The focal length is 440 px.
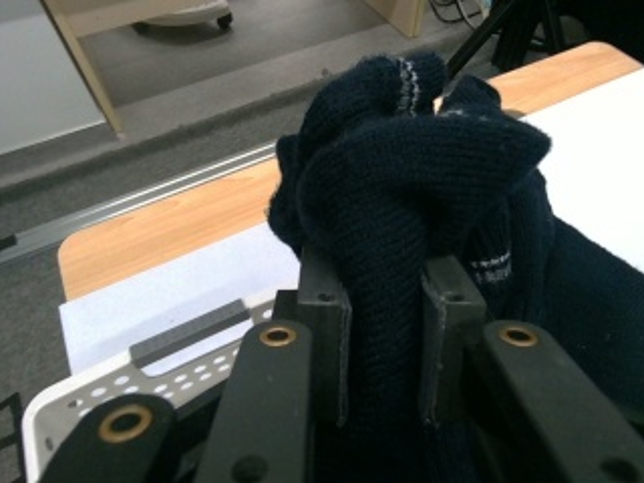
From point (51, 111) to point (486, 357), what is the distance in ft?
4.849

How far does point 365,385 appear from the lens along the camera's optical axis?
8.7 centimetres

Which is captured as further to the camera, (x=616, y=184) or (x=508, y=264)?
(x=616, y=184)

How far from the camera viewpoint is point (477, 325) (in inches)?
3.08

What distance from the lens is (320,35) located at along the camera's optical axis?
1.724 m

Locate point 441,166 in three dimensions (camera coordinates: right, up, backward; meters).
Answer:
(0.023, 0.015, -0.085)

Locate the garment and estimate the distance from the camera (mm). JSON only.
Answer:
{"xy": [403, 190], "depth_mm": 86}

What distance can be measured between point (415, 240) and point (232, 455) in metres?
0.054

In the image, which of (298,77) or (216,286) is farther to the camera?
(298,77)

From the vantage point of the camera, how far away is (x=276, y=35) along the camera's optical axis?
1.725m

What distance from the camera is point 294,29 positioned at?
1750 mm

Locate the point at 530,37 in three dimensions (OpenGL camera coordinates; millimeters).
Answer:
(724, 711, -1501)

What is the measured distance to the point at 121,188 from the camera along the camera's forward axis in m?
1.279

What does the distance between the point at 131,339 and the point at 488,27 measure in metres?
1.481

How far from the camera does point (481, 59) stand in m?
1.666

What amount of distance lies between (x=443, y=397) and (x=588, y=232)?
424mm

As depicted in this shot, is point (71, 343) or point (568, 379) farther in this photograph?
point (71, 343)

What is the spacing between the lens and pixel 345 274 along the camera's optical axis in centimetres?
8.7
